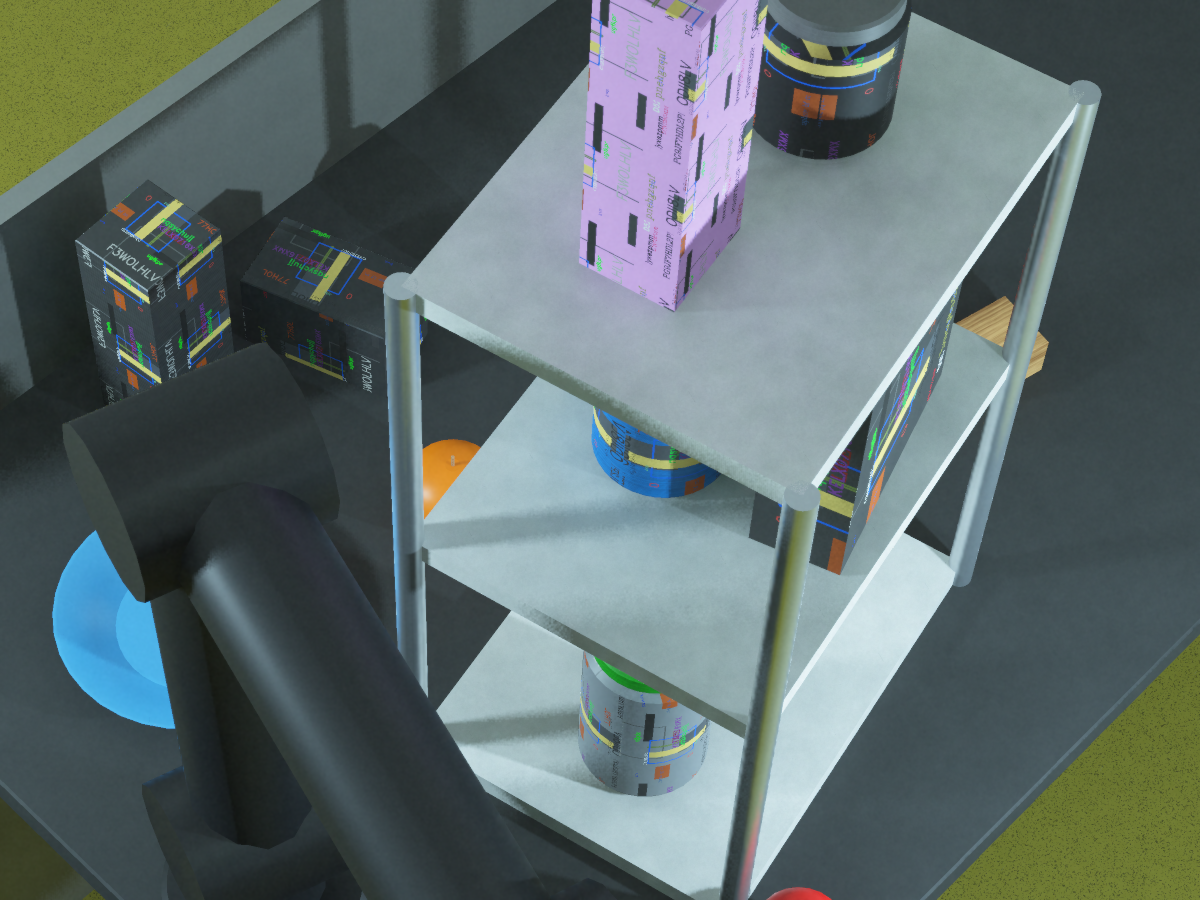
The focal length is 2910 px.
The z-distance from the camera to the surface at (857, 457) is 1.68 m.
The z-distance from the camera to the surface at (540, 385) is 1.86 m.
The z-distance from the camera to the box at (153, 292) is 1.99 m.
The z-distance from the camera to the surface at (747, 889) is 1.88 m.
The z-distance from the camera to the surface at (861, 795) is 2.01 m.
